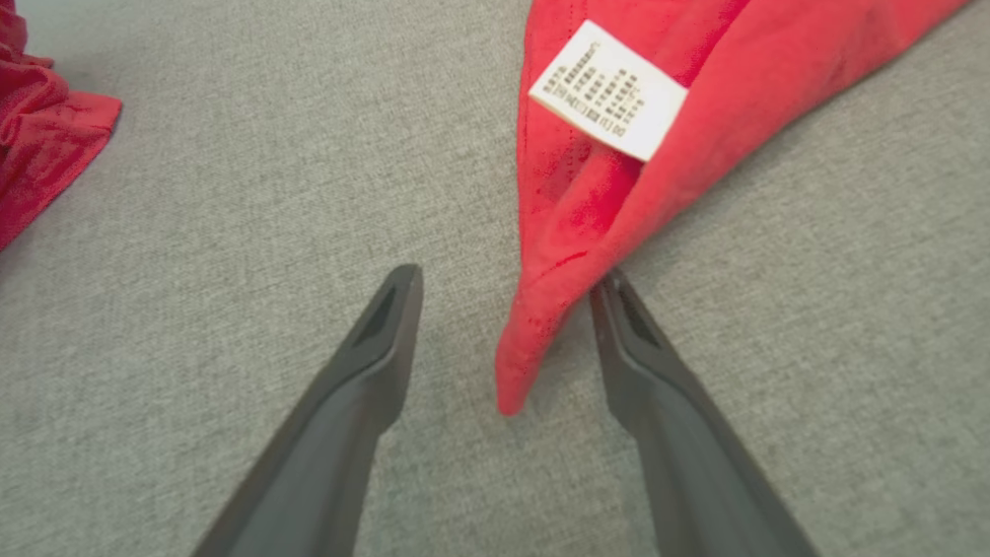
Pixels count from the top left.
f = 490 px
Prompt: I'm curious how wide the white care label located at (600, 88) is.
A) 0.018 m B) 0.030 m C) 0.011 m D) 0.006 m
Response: B

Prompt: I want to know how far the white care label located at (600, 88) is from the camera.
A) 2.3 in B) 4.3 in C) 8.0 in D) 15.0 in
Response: B

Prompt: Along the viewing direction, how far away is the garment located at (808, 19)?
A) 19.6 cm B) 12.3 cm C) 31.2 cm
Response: B

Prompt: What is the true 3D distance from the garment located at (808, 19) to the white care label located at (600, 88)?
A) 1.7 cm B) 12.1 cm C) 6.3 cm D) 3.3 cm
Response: C

